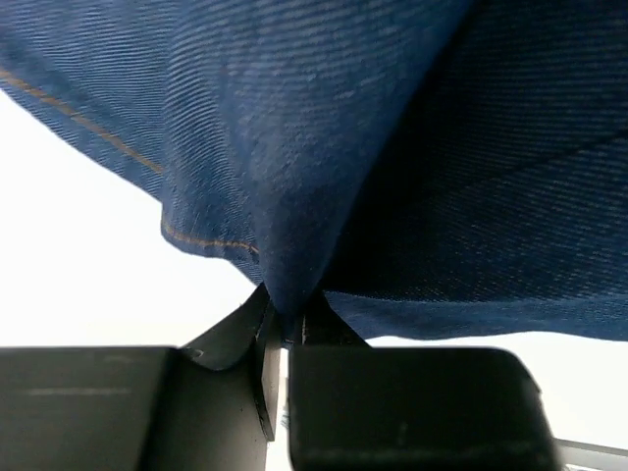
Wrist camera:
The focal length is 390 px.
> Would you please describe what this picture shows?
A dark gripper is pinching a folded piece of dark blue fabric with orange-brown stitching, seen up close above a white surface.
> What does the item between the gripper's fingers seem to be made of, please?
It seems to be made of denim or a similar woven fabric.
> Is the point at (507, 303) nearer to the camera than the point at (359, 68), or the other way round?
the point at (359, 68)
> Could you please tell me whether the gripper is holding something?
Yes, it is.
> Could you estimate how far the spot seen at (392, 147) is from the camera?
roughly 3.3 in
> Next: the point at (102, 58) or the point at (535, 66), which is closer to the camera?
the point at (535, 66)
